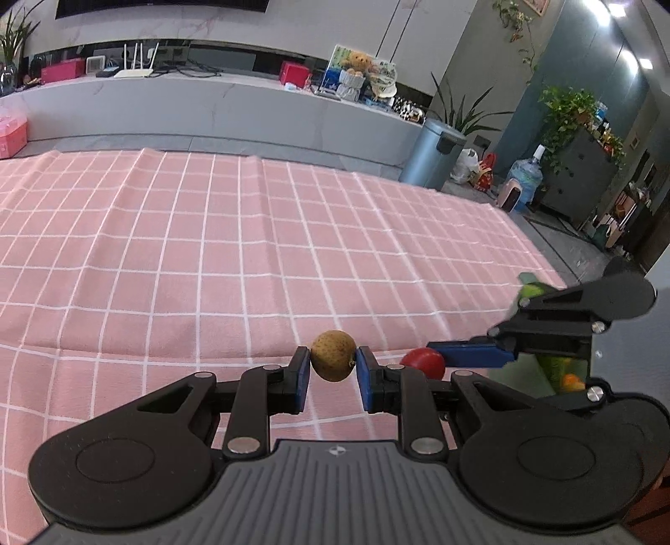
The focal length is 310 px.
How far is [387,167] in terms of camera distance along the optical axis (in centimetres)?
172.5

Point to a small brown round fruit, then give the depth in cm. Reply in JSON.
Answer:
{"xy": [334, 355], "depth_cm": 15.0}

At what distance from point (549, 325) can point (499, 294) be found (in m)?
0.282

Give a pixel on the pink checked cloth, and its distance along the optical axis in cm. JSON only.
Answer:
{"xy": [235, 252], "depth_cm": 29.1}

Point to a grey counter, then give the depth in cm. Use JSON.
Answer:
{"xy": [210, 109], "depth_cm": 124.4}

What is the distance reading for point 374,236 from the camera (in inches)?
15.22

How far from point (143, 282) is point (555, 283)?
64.2 centimetres

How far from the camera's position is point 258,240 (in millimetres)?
313

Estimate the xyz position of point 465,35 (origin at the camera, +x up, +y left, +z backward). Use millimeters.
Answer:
(1540, -814, -1406)

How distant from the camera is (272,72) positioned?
4.677 feet

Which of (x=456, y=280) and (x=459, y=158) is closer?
(x=456, y=280)

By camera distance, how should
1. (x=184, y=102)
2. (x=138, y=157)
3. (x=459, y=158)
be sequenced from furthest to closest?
(x=459, y=158) > (x=184, y=102) > (x=138, y=157)

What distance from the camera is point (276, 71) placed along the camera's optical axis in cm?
143.1

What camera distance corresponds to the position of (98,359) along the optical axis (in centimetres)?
16.9

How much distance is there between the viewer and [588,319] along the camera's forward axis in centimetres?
12.3

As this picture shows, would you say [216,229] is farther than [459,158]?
No

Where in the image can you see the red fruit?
(424, 362)

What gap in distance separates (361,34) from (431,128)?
2.232ft

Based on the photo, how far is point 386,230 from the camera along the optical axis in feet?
1.341

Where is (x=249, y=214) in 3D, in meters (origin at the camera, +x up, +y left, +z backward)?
(0.074, 0.098, -0.339)

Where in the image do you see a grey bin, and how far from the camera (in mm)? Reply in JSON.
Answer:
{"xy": [434, 153], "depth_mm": 1412}

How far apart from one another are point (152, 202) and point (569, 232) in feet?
11.013
